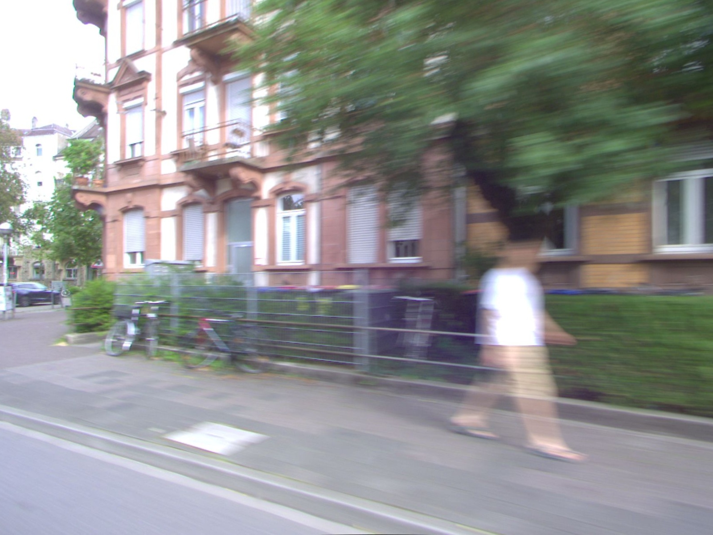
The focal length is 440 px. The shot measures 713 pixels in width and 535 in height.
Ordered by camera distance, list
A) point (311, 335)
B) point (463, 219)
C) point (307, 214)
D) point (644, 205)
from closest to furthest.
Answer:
point (644, 205) < point (311, 335) < point (463, 219) < point (307, 214)

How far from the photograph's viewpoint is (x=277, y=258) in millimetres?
12971

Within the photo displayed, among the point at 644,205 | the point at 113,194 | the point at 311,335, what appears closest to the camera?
the point at 644,205

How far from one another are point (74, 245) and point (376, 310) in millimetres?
20311

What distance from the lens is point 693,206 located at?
7.98m

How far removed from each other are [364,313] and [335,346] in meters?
0.65

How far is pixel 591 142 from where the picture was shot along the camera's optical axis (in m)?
3.26

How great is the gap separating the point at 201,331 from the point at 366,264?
514 centimetres

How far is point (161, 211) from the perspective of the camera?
15.3m

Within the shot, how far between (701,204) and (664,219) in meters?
0.67

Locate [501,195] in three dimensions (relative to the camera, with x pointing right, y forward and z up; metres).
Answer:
(2.01, 6.02, 0.95)

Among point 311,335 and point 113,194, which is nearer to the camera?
point 311,335

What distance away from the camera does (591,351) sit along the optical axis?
4210mm

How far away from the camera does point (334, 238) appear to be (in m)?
11.6

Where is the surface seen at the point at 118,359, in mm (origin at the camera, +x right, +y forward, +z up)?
(-4329, 8096, -1614)

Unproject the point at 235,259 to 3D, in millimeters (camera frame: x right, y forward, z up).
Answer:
(-3828, 13973, 249)

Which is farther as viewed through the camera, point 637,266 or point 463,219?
point 463,219

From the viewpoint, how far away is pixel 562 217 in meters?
5.64

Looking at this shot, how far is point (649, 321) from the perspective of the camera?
12.9 feet

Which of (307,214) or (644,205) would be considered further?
(307,214)

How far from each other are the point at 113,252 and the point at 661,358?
17315 mm

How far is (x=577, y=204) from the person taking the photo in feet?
9.45

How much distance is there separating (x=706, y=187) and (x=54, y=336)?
15.2m
